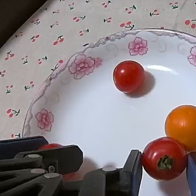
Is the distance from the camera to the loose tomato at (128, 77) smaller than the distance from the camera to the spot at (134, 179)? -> No
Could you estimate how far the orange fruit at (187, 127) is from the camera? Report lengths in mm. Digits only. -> 170
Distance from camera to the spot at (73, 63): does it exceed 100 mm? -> Yes
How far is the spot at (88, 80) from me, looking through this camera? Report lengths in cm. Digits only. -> 26
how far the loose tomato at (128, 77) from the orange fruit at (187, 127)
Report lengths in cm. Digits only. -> 7
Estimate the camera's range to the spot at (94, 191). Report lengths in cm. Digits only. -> 8
